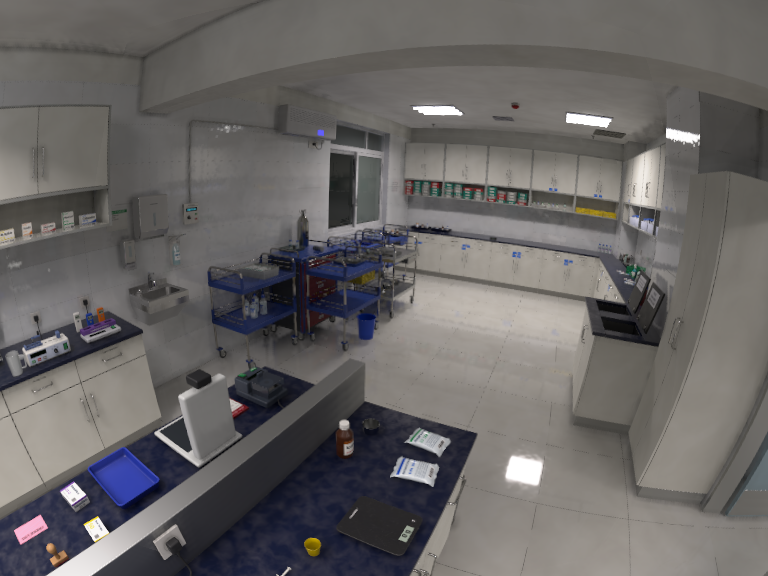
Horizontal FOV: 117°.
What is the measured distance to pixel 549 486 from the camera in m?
2.099

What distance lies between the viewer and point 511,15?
118.4 cm

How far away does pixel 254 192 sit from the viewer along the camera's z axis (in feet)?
12.440

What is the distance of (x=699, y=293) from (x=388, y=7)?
2210mm

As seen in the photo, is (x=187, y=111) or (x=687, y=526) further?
(x=187, y=111)

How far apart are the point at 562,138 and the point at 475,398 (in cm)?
525.6

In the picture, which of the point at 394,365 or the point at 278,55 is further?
the point at 394,365

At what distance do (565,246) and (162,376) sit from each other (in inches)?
260.67

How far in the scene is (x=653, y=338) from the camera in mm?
2361

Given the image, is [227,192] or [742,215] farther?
[227,192]

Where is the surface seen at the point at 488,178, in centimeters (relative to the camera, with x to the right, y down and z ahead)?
(190.6, -199.7, 648.9)

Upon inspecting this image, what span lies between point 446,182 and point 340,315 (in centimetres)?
424.2

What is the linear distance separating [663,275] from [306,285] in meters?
3.508

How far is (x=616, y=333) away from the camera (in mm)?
2461

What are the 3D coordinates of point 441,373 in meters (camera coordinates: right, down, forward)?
(0.566, 0.842, 3.614)

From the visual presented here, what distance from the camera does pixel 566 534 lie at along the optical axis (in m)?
1.692

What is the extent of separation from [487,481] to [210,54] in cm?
329.8

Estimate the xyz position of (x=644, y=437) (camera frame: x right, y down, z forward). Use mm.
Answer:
(1793, 1029, 2015)

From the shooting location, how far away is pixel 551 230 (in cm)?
650.9

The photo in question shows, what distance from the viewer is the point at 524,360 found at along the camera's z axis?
12.792 feet

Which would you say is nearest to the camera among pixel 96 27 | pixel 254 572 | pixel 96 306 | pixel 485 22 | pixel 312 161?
pixel 254 572

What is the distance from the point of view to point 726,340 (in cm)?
146.2

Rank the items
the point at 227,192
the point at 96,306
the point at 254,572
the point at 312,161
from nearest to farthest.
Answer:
1. the point at 254,572
2. the point at 96,306
3. the point at 227,192
4. the point at 312,161
